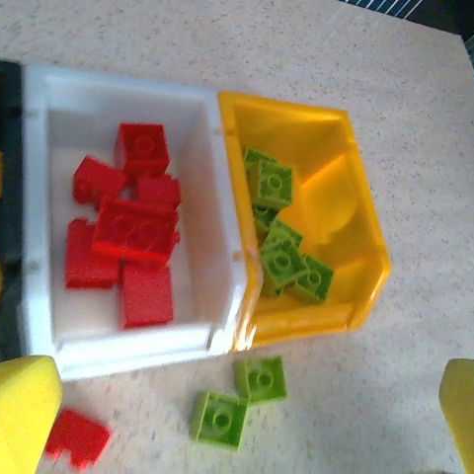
**Question:** If one sentence says the yellow-orange bin at (368, 252) is not left of centre and another says the yellow-orange bin at (368, 252) is not right of centre, which sentence is correct, the first or the second?
(1) the second (2) the first
**Answer:** (2)

**Question:** Was the camera aimed too far left to have the yellow-orange bin at (368, 252) centred?
(1) no (2) yes
**Answer:** (2)

